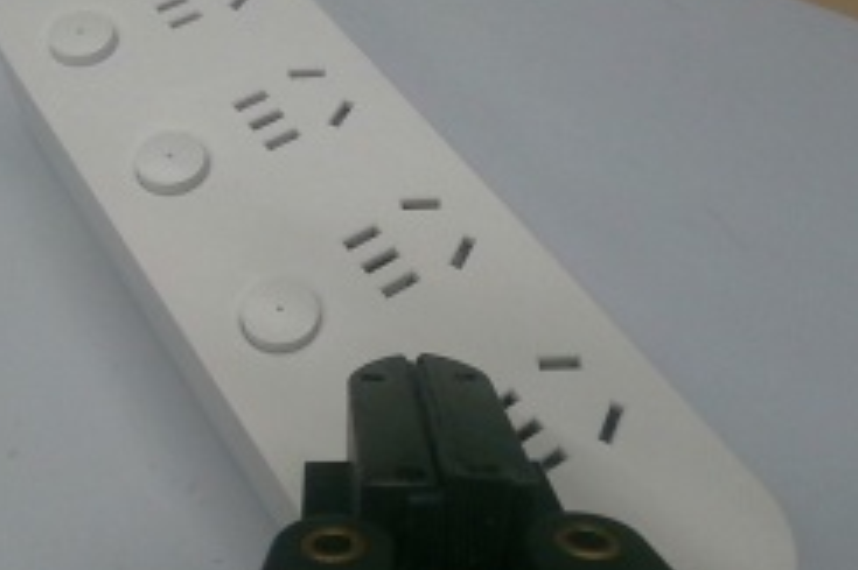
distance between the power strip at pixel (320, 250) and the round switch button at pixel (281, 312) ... 1.6 cm
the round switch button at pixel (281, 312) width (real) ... 1.4 cm
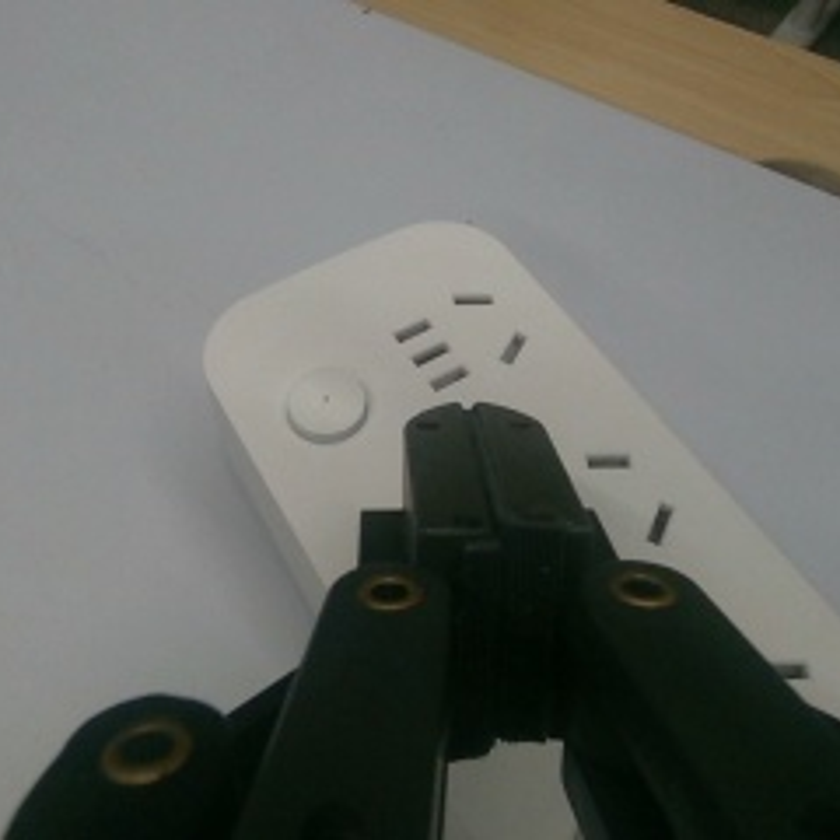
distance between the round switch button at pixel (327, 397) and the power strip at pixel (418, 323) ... 2.4 cm
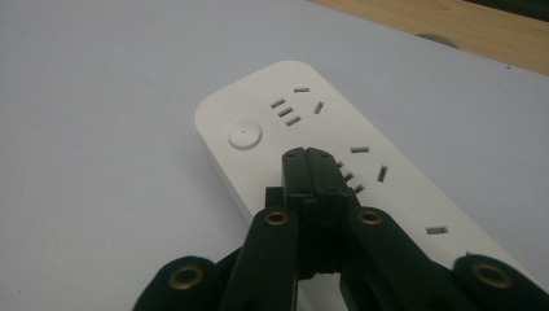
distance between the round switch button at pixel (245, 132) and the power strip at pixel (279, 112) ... 1.9 cm
